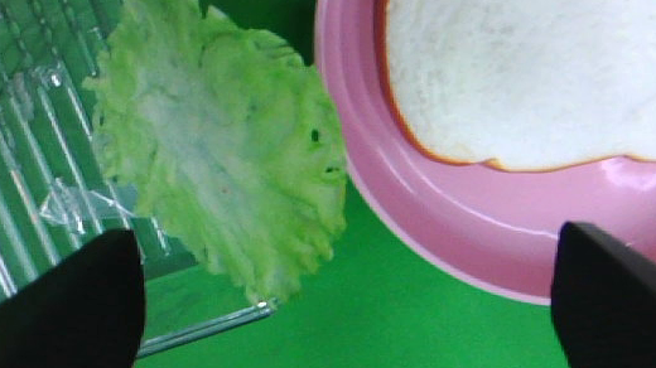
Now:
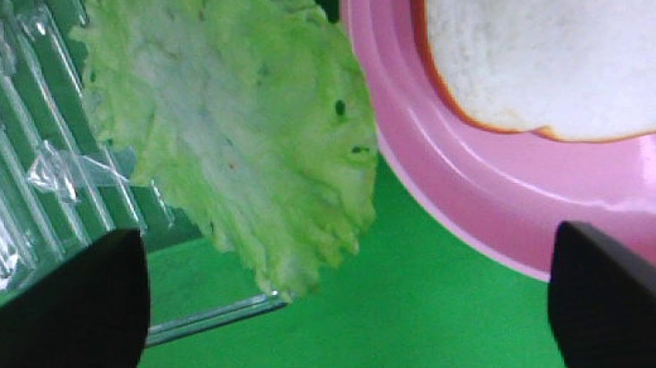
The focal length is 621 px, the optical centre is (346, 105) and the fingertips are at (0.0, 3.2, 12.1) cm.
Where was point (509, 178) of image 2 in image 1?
[465, 209]
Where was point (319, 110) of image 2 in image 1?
[298, 137]
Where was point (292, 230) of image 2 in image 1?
[276, 243]
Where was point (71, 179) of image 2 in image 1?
[79, 213]
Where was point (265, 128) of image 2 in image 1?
[253, 155]
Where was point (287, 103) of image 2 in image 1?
[271, 133]
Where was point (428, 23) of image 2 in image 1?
[390, 71]
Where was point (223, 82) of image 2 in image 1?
[218, 118]
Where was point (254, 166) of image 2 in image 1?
[243, 190]
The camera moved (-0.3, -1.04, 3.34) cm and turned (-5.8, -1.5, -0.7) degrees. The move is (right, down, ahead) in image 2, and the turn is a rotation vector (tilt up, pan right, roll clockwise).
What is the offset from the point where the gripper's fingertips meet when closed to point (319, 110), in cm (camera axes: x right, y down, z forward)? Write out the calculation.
Same point in image 1: (298, 137)
Lens distortion: small
Without the rotation = (298, 137) rotated by (5.8, 1.5, 0.7) degrees = (314, 74)
Parallax in y = 74 - 110 = -36 px
Pixels from centre = 74 - 105 = -31 px
Depth = (focal length · move down - pixels from centre · move ahead) / parallax = (621 · (-1.04) - (-31) · 3.34) / (-36) = (-645.84 - (-103.54)) / (-36) = -542.3 / (-36) = 15.1 cm
Right of the camera = (x - centre x) · depth / focal length = (319 - 346) · 15.1 / 621 = -0.7 cm
Down from the camera = (y - centre y) · depth / focal length = (110 - 105) · 15.1 / 621 = 0.1 cm
Offset = (right, down, depth) - fingertips = (-0.7, 0.1, 15.1) - (0.0, 3.2, 12.1) = (-0.7, -3.1, 3.0) cm
Between the fingers? no
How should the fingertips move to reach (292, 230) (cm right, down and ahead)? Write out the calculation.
Same point in image 1: (276, 243)
Lens distortion: small
Without the rotation = (276, 243) rotated by (5.8, 1.5, 0.7) degrees = (292, 177)
Parallax in y = 177 - 230 = -53 px
Pixels from centre = 177 - 105 = 72 px
Depth = (focal length · move down - pixels from centre · move ahead) / parallax = (621 · (-1.04) - 72 · 3.34) / (-53) = (-645.84 - 240.48) / (-53) = -886.32 / (-53) = 16.7 cm
Right of the camera = (x - centre x) · depth / focal length = (292 - 346) · 16.7 / 621 = -1.5 cm
Down from the camera = (y - centre y) · depth / focal length = (230 - 105) · 16.7 / 621 = 3.4 cm
Offset = (right, down, depth) - fingertips = (-1.5, 3.4, 16.7) - (0.0, 3.2, 12.1) = (-1.5, 0.2, 4.6) cm
Between the fingers? no
